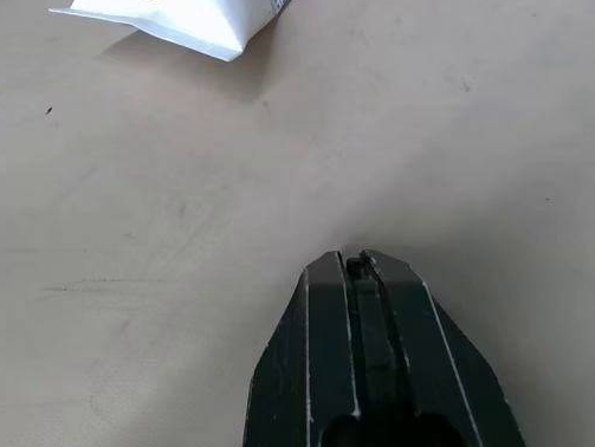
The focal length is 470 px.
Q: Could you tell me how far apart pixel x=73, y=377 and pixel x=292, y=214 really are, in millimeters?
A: approx 59 millimeters
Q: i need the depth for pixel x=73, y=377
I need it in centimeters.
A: The depth is 9.7 centimeters.
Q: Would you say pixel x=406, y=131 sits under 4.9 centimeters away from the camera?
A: nope
